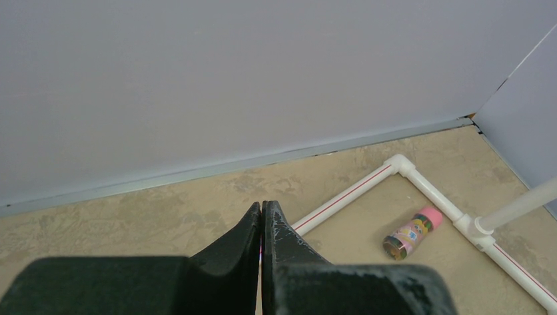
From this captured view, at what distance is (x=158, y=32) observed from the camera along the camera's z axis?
353 millimetres

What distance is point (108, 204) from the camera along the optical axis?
512 mm

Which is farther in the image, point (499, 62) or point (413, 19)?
point (499, 62)

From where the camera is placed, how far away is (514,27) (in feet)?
1.778

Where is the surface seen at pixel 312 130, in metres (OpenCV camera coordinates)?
(0.072, -0.057, 0.601)

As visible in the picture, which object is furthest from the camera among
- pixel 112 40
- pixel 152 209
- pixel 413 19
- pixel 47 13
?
pixel 152 209

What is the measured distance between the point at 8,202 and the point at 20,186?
4.3cm

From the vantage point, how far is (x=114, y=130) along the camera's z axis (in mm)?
451

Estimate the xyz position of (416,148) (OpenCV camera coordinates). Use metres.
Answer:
(0.318, -0.020, 0.655)

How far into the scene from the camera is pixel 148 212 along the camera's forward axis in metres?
0.510

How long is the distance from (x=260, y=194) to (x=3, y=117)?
391 mm

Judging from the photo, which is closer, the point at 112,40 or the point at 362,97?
the point at 112,40

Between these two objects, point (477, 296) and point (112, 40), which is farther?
point (477, 296)

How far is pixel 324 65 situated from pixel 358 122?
0.658 feet

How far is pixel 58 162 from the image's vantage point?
1.534 feet

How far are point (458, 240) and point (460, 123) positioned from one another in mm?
348

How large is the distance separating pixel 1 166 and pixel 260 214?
52.7 cm

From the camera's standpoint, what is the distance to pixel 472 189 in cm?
60.3

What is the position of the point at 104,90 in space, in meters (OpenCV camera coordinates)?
(-0.238, -0.092, 0.392)

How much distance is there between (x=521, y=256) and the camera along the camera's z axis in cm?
52.4

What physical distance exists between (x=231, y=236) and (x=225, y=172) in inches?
19.14

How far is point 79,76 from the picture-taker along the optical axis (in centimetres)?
36.6

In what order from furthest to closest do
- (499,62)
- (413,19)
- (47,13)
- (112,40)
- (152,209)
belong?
(499,62)
(152,209)
(413,19)
(112,40)
(47,13)
